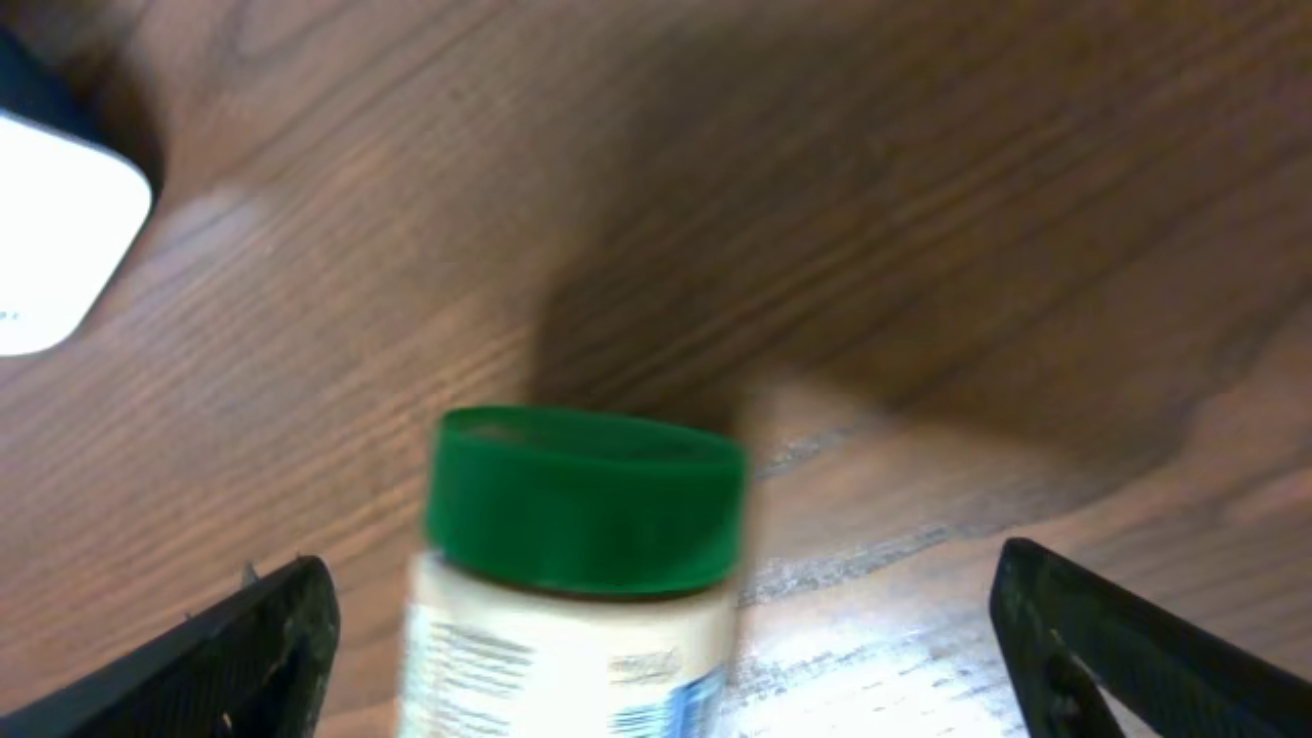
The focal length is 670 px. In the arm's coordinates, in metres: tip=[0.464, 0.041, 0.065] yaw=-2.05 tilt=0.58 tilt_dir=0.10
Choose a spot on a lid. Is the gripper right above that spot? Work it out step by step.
Lid: pixel (585, 501)
Spot straight below the gripper: (695, 570)
Offset right in the image: about -0.016 m
Offset up in the image: about 0.013 m
Image right, in the arm's axes = (cos(yaw), sin(yaw)) = (cos(-2.05), sin(-2.05)) = (-0.461, -0.887)
Image up, in the arm's axes = (-sin(yaw), cos(yaw)) = (0.887, -0.461)
Move = offset right * image right + offset up * image up = -0.016 * (-0.461, -0.887) + 0.013 * (0.887, -0.461) = (0.019, 0.008) m
Target = tip + move = (0.464, 0.041) + (0.019, 0.008) = (0.483, 0.049) m
Distance to move = sqrt(0.019^2 + 0.008^2) = 0.021 m
Lined up (within 0.02 m)? 0.021 >= 0.02, so no
